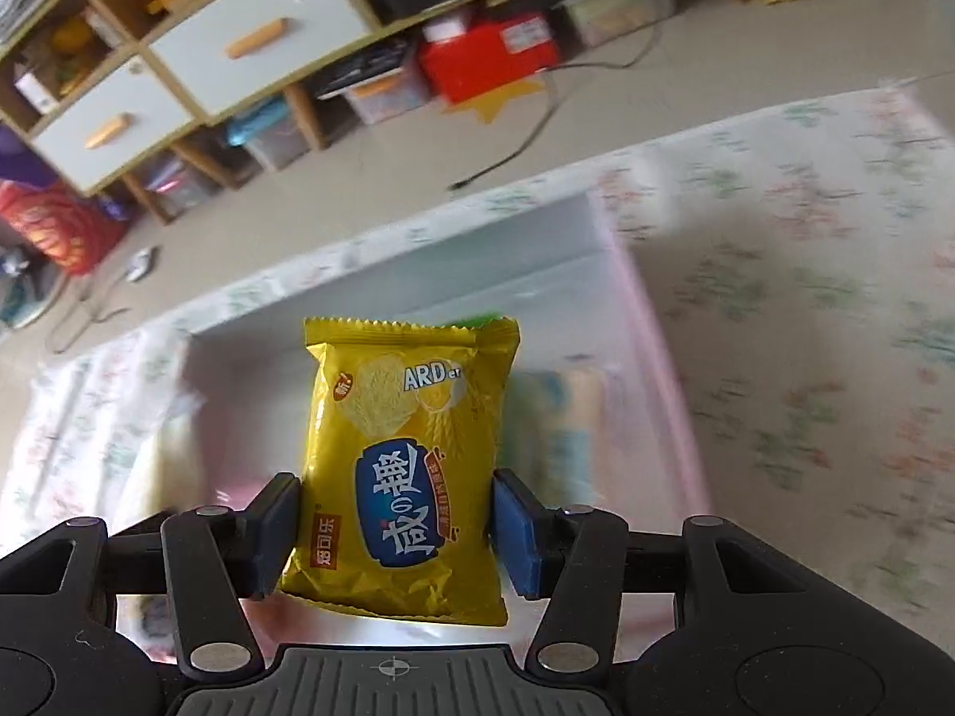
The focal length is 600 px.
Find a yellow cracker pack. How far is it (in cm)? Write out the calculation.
Location: (405, 404)
Opposite edges: (393, 617), (406, 324)
Size in the image = √((406 - 393)² + (617 - 324)²) = 293 px
Real size ≈ 6.1 cm
Depth = focal length × real size / size in the image = 600 × 6.1 / 293 = 12.5 cm
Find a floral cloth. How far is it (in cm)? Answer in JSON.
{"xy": [833, 268], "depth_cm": 21.8}
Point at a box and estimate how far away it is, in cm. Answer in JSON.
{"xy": [617, 9], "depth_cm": 83.7}
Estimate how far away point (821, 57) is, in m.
0.66
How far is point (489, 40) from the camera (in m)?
0.89
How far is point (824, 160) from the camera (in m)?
0.25
